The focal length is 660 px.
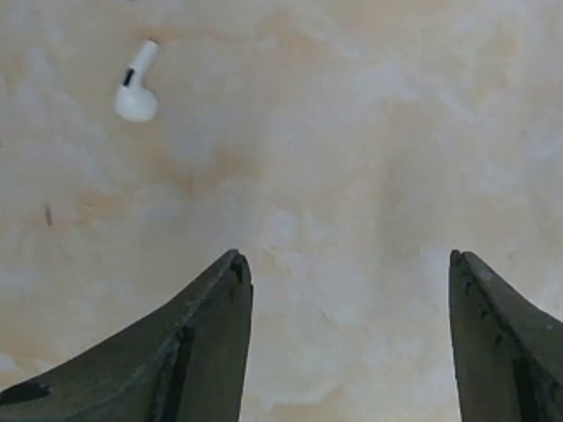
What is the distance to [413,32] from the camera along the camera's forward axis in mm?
268

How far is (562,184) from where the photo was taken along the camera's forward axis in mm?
264

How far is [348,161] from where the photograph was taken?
266mm

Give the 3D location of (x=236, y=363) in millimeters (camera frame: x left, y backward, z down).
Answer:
(9, -134, 30)

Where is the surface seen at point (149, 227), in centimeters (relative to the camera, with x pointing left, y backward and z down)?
(5.1, -26.6, 0.6)

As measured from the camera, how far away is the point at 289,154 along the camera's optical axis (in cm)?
26.7

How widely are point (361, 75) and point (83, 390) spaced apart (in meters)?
0.211

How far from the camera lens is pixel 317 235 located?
26.5cm

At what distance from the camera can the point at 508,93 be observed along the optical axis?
266mm

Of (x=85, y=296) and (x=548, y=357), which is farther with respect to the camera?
(x=85, y=296)

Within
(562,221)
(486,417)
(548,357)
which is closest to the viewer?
(548,357)

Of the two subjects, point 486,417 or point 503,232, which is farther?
point 503,232

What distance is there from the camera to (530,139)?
0.265m

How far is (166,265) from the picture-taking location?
0.266 metres

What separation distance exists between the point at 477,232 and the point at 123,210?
142 millimetres

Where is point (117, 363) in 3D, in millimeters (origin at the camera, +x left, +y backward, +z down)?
(21, -89, 20)

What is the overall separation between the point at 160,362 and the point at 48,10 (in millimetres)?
221

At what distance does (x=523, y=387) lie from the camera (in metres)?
0.083

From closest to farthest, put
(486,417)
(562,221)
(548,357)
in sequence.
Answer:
1. (548,357)
2. (486,417)
3. (562,221)

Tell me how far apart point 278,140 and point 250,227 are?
3.6cm

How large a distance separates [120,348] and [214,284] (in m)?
0.030

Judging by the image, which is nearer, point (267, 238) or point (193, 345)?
point (193, 345)

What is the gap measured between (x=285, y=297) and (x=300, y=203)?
0.038 m
